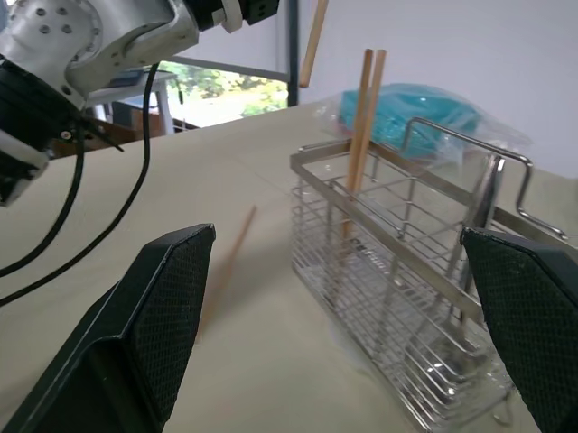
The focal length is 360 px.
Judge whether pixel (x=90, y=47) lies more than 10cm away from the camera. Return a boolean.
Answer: true
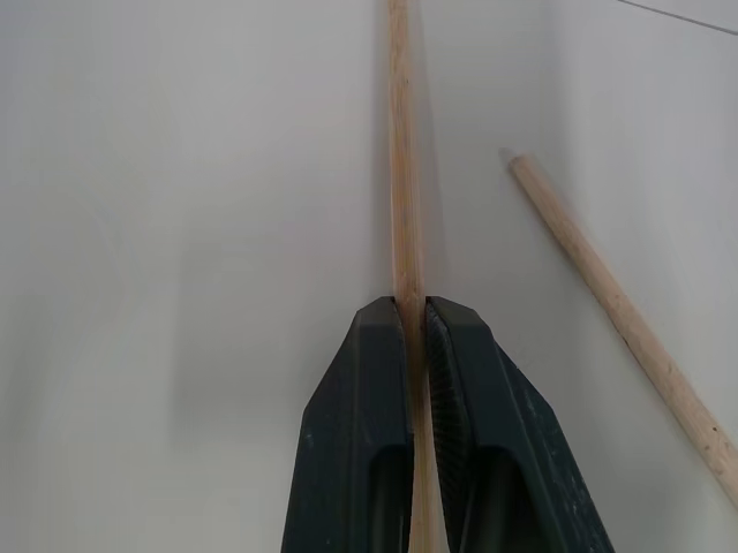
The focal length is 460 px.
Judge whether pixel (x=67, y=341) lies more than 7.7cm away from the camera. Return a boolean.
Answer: true
